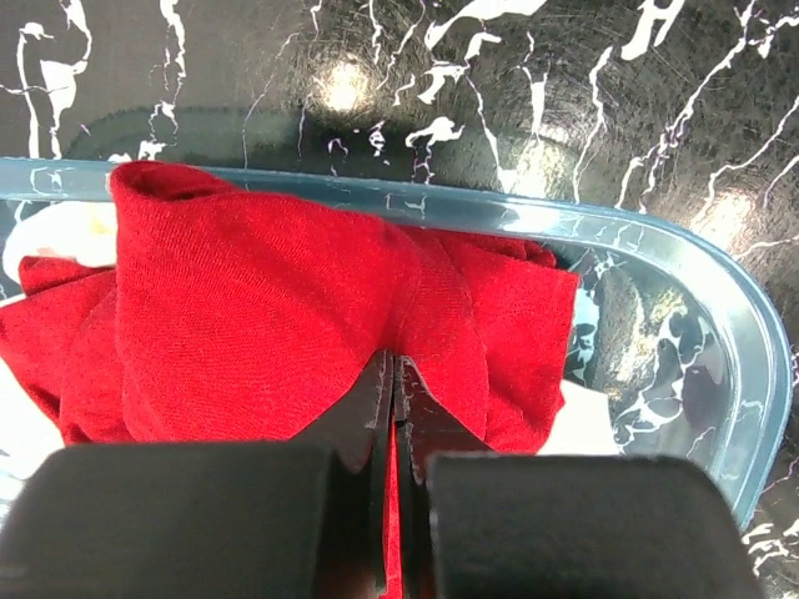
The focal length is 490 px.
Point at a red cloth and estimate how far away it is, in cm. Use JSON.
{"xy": [245, 305], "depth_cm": 14.0}
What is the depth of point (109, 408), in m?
0.195
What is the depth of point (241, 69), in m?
0.192
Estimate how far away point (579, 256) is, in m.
0.215
